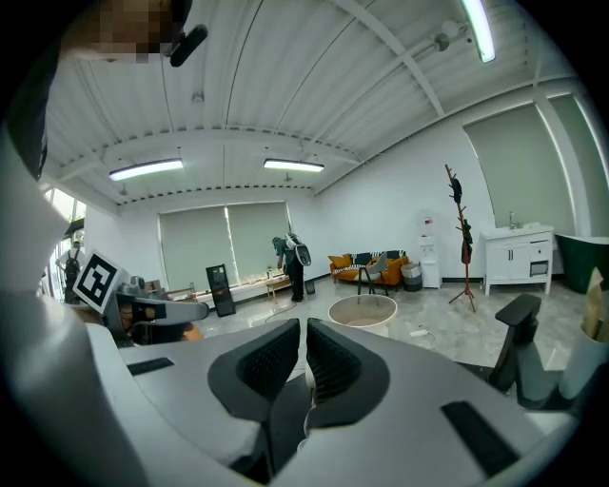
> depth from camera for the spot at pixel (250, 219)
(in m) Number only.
3.78
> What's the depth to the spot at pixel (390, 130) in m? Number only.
2.05
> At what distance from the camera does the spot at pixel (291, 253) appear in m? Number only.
2.77
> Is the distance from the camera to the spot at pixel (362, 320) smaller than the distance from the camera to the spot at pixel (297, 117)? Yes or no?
yes
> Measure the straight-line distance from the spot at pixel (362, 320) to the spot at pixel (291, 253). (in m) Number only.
1.78
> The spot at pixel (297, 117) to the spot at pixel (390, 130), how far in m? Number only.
1.82
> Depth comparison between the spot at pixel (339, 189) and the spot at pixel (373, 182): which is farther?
spot at pixel (339, 189)
